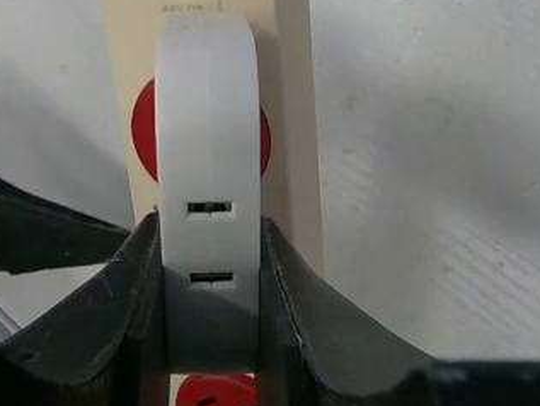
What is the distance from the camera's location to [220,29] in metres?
0.123

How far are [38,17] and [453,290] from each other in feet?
0.825

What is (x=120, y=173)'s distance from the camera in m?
0.339

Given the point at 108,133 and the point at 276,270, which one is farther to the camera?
the point at 108,133

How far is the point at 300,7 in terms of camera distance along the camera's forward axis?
16.6cm

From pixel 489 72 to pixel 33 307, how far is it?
27.5cm

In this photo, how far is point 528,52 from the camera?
249mm

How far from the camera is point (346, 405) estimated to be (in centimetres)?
4.9

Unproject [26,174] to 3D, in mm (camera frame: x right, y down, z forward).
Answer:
(-137, -16, 368)

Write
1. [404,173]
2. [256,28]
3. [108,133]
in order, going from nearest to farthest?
[256,28]
[404,173]
[108,133]

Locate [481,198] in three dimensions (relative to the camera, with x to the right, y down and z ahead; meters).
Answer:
(0.081, -0.002, 0.264)

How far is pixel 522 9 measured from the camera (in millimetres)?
248

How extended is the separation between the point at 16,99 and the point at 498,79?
25.4 centimetres

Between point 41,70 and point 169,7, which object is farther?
point 41,70

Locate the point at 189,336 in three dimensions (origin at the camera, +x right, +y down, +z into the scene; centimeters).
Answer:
(-1.5, 2.5, 12.9)

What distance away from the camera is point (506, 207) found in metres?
0.260

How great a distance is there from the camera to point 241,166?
0.392 ft

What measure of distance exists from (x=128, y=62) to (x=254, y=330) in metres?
0.076

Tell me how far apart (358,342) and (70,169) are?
0.296 meters

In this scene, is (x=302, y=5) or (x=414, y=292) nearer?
(x=302, y=5)

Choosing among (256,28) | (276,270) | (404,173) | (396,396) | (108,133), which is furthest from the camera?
(108,133)

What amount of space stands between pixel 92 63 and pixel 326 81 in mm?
129

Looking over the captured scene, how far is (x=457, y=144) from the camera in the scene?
265 mm
